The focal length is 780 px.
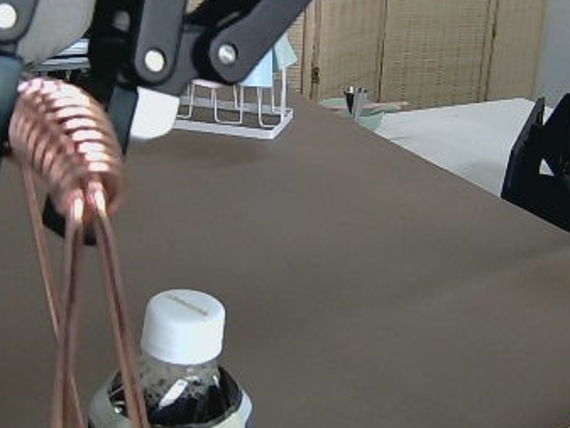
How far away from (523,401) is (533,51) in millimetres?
2327

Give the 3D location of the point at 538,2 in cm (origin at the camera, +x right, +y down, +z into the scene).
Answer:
(87.4, -72.8, 262.8)

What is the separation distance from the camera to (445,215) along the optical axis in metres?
0.936

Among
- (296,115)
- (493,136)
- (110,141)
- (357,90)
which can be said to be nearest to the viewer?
(110,141)

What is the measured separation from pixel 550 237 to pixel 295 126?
1.623ft

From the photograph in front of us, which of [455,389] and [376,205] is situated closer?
[455,389]

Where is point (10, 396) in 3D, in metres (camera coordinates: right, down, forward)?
(-0.202, 0.134, 0.594)

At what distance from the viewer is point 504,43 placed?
2.566 metres

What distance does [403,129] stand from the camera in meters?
1.578

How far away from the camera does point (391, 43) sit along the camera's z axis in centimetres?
234.6

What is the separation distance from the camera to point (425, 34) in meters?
2.387

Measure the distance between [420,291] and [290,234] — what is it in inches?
6.97

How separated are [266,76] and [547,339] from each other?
623mm

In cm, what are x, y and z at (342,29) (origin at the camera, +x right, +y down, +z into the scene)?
(15.7, -50.3, 210.3)

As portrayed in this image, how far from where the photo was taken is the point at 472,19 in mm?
2447

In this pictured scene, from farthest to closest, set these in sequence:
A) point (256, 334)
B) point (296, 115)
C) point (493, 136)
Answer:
point (493, 136) → point (296, 115) → point (256, 334)

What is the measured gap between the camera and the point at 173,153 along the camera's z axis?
1110 mm

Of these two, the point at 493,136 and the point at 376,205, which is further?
the point at 493,136

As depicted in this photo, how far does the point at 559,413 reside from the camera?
0.595m

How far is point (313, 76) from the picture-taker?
202.7 cm

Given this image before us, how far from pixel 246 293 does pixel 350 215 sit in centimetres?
22.6

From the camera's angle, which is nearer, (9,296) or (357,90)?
(9,296)

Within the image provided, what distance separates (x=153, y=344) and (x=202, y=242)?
0.557 meters
